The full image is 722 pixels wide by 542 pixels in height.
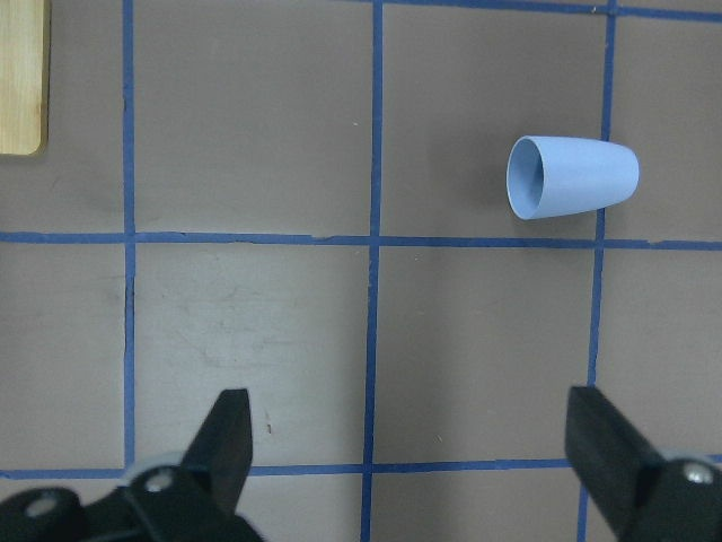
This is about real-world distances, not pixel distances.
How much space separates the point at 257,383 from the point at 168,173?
0.736 ft

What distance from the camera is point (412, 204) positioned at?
1.756ft

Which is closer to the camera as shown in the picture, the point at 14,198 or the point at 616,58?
the point at 14,198

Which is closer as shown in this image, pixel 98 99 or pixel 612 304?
pixel 98 99

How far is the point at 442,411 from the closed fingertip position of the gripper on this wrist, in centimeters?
41.6

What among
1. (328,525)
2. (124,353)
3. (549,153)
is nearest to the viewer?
(549,153)

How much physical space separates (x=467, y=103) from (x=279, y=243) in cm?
23.7

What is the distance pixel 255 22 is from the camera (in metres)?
0.51

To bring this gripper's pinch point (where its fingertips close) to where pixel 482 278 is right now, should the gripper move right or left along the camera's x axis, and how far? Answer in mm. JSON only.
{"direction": "right", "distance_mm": 105}

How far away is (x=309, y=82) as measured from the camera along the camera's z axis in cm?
51.7

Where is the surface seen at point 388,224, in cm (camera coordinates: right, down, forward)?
(1.9, -4.6, 53.4)

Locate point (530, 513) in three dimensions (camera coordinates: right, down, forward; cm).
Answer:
(17.5, 26.6, 57.4)

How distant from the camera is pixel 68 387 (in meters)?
0.52

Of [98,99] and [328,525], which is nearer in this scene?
[98,99]

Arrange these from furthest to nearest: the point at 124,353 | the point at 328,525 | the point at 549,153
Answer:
the point at 328,525 → the point at 124,353 → the point at 549,153

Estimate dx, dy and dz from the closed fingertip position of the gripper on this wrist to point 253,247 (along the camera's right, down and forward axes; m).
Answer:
(-0.127, -0.060, 0.364)

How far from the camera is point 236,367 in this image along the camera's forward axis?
0.53 metres

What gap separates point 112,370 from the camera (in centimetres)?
51.8

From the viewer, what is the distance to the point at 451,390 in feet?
1.82

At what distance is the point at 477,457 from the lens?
0.56m

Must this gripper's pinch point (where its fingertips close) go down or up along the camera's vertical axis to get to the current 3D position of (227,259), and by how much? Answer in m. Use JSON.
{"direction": "up", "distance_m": 0.049}

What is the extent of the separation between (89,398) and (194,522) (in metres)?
0.51

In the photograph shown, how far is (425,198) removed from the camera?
536mm

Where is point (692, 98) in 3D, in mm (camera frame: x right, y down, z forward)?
(341, -181, 557)

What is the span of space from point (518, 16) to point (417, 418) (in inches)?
16.69

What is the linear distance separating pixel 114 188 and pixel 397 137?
27.9 centimetres

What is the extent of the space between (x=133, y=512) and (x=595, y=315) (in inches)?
21.68
